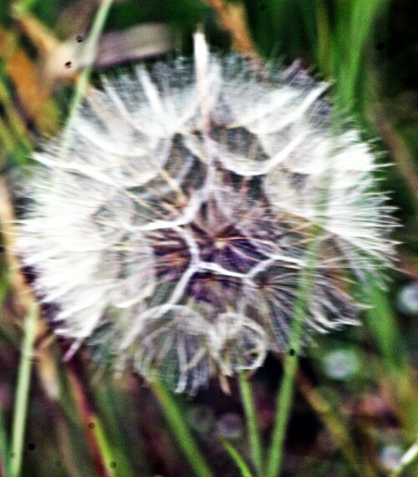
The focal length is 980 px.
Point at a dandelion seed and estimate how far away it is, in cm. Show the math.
Position in the image: (201, 218)
Edges: (33, 268), (374, 163)
Apparent size = √((374 - 33)² + (268 - 163)²) = 357 px
Physical size ≈ 5.3 cm
Depth = focal length · physical size / apparent size = 980 · 5.3 / 357 = 14.5 cm
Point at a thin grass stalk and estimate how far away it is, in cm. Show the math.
Position in the image: (295, 340)
Edges: (270, 475), (328, 175)
Apparent size = √((328 - 270)² + (475 - 175)²) = 306 px
Physical size ≈ 4.7 cm
Depth = focal length · physical size / apparent size = 980 · 4.7 / 306 = 15.1 cm
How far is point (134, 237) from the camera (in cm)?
14.6
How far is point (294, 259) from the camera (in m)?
0.15
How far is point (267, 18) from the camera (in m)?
0.15
